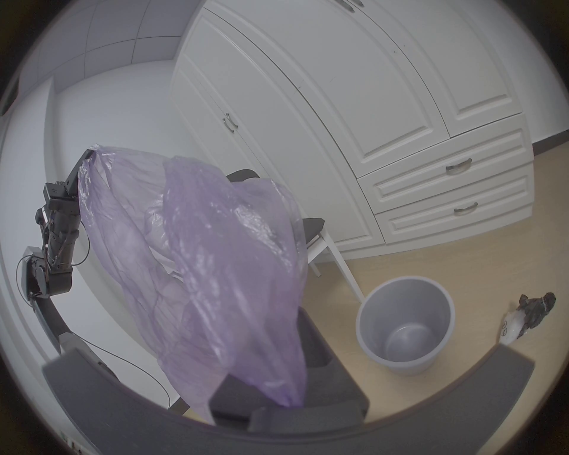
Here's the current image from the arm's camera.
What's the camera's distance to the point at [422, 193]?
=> 46 centimeters
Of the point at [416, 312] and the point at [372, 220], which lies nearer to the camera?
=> The point at [416, 312]
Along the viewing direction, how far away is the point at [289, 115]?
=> 57 centimeters
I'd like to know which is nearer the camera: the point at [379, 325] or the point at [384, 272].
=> The point at [379, 325]
